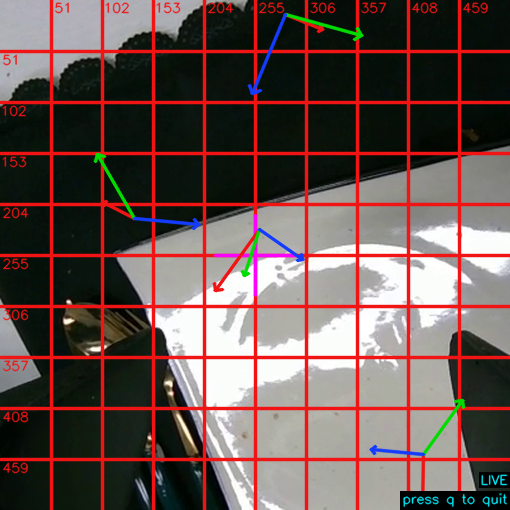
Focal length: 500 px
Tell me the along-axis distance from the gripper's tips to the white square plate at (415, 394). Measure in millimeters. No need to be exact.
36 mm

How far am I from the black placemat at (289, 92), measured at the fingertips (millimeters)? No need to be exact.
130 mm

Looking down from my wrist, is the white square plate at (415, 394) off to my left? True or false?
false

